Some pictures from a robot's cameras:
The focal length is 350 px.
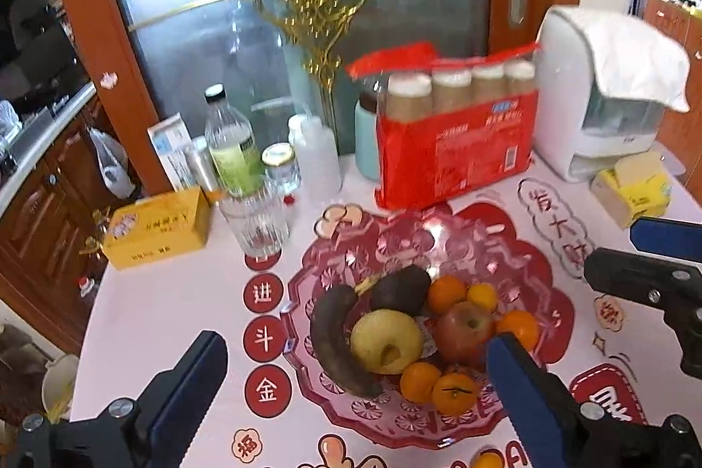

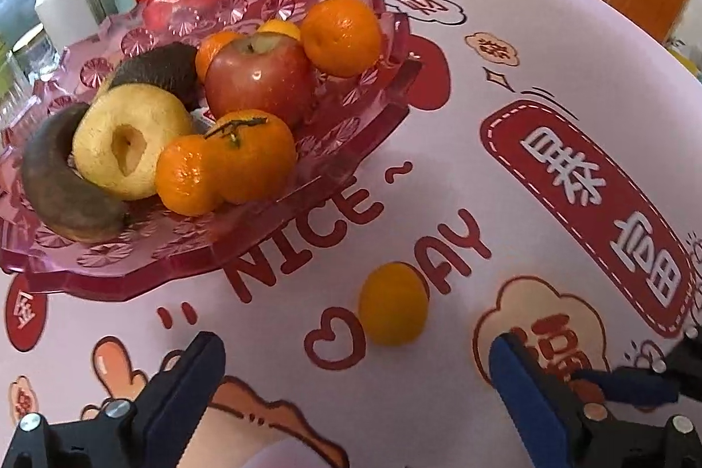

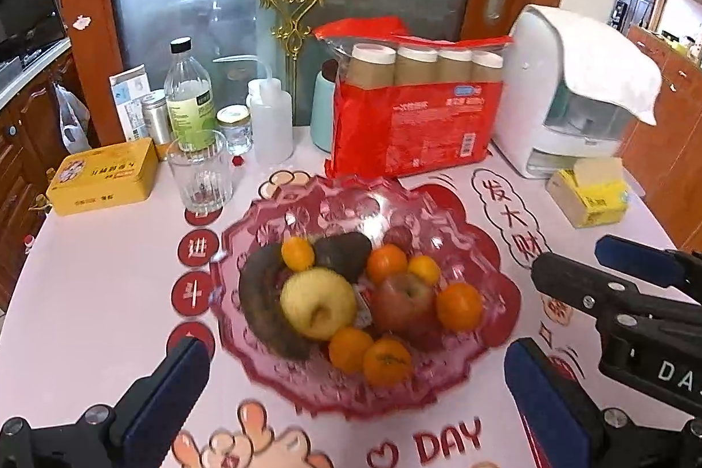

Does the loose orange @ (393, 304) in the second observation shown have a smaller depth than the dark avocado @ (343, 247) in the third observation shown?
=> Yes
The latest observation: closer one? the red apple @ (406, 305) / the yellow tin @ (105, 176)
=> The red apple
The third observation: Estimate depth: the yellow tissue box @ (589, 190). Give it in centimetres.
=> 47.6 centimetres
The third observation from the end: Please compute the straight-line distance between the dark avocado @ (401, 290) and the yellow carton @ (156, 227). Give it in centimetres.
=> 37.8 centimetres
